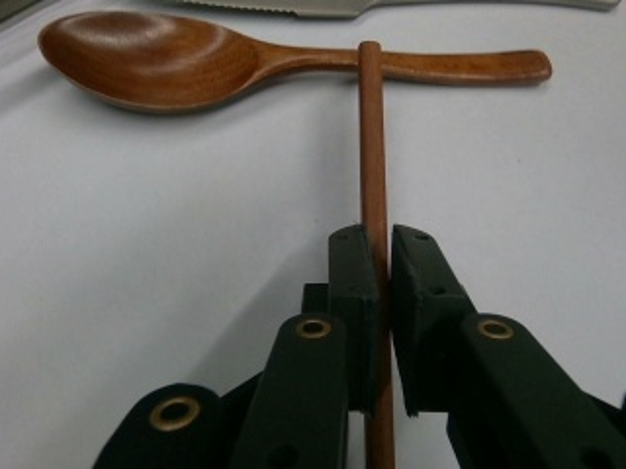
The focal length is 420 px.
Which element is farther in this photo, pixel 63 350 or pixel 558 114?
pixel 558 114

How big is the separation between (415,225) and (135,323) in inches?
3.43

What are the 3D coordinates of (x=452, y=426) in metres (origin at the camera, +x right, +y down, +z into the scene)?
(0.025, 0.035, 0.075)

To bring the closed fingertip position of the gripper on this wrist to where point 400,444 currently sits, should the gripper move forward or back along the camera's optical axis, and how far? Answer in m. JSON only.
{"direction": "back", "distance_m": 0.022}

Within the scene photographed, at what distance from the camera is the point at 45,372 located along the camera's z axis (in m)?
0.11

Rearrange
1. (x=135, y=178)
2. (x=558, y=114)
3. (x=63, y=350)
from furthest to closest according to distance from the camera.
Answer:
(x=558, y=114)
(x=135, y=178)
(x=63, y=350)

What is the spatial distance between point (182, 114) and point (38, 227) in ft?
0.19

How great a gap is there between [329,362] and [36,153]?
12.4 centimetres

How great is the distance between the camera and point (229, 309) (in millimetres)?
119

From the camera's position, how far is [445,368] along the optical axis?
76 mm

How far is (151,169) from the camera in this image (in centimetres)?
13.8

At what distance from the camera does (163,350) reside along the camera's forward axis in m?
0.11

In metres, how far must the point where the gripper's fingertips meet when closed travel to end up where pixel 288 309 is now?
0.03

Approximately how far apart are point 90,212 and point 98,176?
0.01 m

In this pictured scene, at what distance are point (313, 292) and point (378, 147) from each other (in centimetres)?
4.9

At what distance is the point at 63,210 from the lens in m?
0.13

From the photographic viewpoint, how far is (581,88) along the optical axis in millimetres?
171

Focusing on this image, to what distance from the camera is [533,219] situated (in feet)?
0.46

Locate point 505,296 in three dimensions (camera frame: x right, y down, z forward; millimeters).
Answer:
(60, 19, 127)

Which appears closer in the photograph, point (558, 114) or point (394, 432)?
point (394, 432)

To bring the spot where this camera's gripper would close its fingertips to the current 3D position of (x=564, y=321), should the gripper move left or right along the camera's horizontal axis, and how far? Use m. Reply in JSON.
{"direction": "right", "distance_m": 0.060}

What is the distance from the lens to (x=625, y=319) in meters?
0.13

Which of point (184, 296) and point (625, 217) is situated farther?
point (625, 217)

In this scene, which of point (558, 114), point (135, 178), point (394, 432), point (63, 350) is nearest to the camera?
point (394, 432)

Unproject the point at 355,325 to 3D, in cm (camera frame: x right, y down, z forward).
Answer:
(0.8, 1.7, 7.7)

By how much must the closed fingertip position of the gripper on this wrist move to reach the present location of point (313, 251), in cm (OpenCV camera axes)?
(-1.7, -0.1, 1.7)

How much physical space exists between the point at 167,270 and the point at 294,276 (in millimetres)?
36
